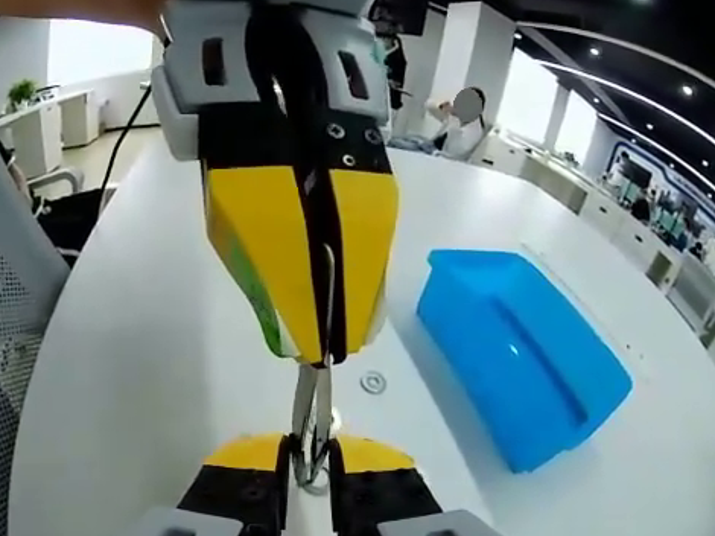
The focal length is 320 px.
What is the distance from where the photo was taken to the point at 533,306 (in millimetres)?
265

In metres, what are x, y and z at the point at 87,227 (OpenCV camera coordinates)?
(-0.661, -0.116, 0.585)

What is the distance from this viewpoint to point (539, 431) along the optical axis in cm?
14.0

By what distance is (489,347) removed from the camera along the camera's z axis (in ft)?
0.603

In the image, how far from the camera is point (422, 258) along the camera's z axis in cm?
33.7

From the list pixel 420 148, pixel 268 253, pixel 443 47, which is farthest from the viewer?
pixel 443 47

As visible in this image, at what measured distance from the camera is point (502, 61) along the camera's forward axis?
3.232m

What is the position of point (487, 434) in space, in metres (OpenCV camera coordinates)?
(0.087, 0.103, 0.174)

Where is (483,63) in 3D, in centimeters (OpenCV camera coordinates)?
(164.0, -253.3, 318.3)

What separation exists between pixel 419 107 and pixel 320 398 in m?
4.589

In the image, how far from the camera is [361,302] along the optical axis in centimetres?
7.8

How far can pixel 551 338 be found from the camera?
243mm

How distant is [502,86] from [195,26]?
4.601 m

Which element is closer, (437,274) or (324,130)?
(324,130)

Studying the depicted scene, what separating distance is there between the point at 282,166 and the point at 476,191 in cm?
64.9

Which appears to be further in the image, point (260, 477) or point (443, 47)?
point (443, 47)

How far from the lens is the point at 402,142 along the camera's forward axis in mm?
2302

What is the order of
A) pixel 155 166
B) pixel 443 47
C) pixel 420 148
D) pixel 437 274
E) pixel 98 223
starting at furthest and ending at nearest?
pixel 443 47, pixel 420 148, pixel 155 166, pixel 98 223, pixel 437 274

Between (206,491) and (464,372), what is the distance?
0.599 feet

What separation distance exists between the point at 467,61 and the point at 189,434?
4.217 m

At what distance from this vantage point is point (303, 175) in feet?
0.296

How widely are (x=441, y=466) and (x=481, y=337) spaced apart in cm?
8.2

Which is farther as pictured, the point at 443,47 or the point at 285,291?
the point at 443,47
